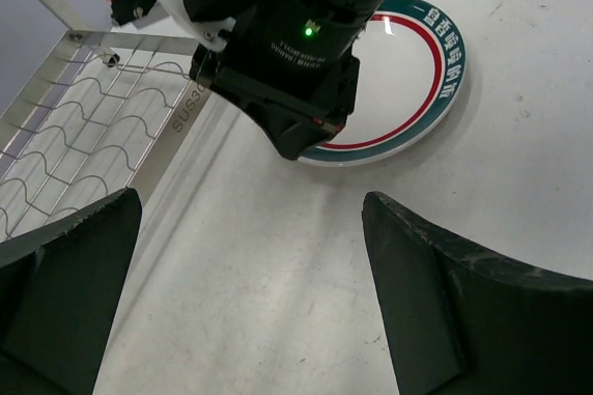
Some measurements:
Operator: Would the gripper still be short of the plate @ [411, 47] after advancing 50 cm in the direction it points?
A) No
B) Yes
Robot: A) No
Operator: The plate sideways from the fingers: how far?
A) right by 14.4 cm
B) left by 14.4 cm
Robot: A) right by 14.4 cm
